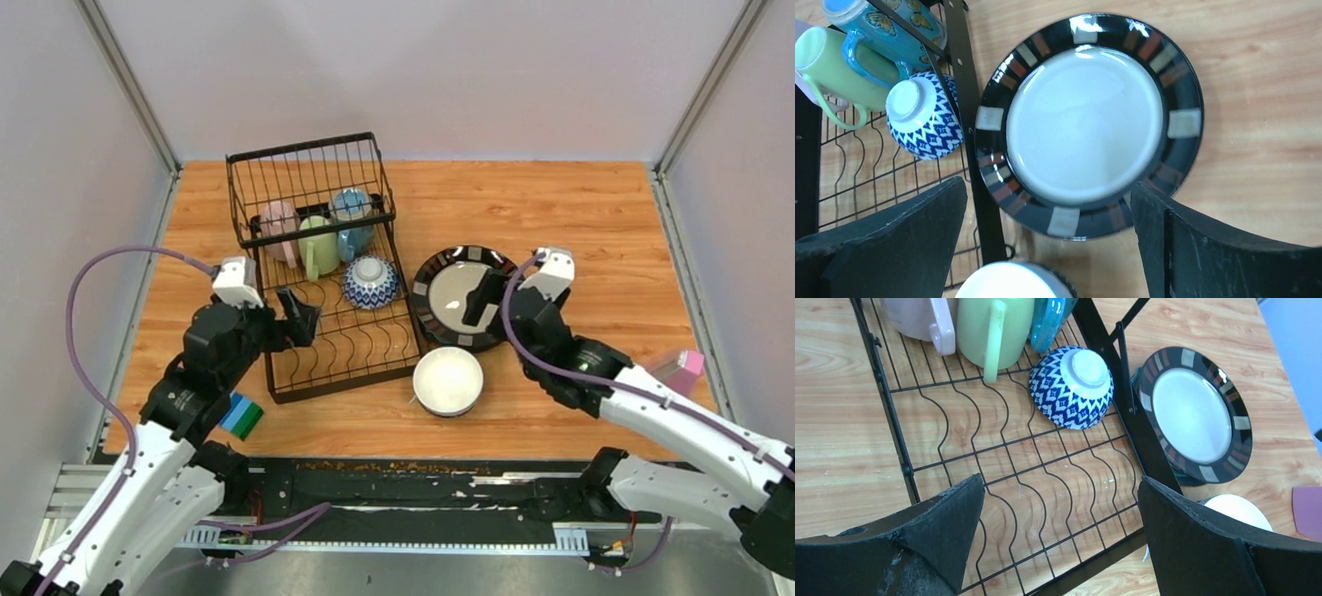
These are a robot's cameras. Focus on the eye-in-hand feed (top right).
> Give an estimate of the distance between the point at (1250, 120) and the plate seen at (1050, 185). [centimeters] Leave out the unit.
20.5
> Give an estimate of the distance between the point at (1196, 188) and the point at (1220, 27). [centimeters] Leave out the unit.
17.8
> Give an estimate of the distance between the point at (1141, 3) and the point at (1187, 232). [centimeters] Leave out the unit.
34.5
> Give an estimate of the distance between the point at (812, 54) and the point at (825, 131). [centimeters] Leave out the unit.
16.8
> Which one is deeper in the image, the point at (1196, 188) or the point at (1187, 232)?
point at (1196, 188)
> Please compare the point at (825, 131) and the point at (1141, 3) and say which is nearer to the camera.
point at (1141, 3)
